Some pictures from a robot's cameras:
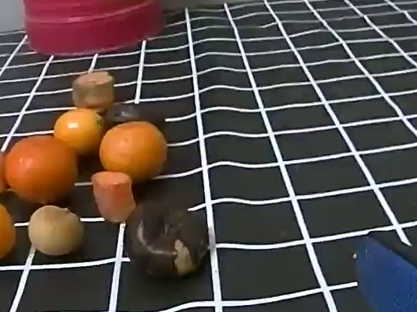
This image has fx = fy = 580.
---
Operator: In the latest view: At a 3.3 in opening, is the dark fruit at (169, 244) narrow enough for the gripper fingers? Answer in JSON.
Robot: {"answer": true}
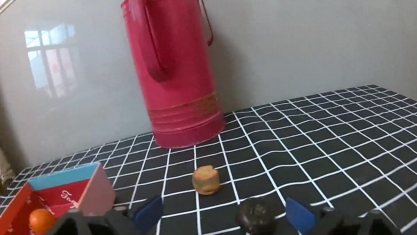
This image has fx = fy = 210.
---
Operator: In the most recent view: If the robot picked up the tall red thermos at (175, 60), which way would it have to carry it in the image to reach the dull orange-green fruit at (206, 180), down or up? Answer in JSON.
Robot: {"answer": "down"}
